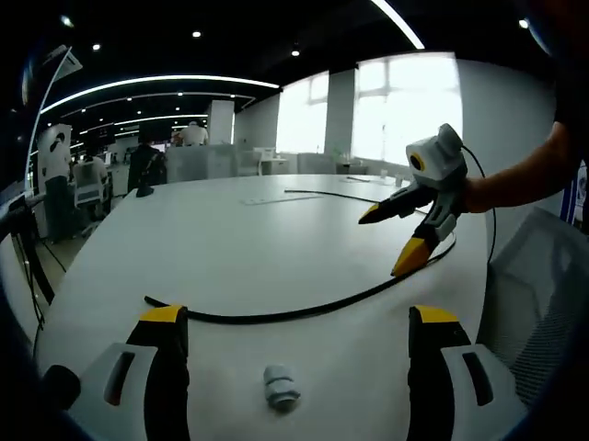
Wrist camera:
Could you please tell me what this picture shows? A wide-angle view of an office shows a white table with a black cable and a small ridged white fitting on it, a gripper's jaws in the foreground, and an arm with another yellow-tipped gripper at the cable.
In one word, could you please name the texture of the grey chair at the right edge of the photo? Mesh
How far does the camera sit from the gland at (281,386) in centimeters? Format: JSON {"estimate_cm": 9.0}
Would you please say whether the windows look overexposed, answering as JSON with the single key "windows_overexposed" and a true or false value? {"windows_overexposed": true}
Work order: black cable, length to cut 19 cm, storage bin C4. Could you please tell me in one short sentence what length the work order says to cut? The work order says to cut 19 cm.
